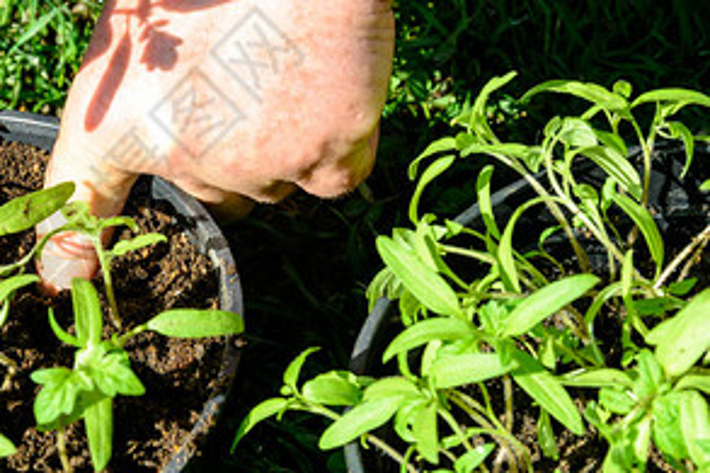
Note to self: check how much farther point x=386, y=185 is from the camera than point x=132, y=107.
approximately 0.174m

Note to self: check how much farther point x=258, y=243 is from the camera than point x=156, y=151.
approximately 0.161m

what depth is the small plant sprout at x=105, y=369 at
approximately 0.498m

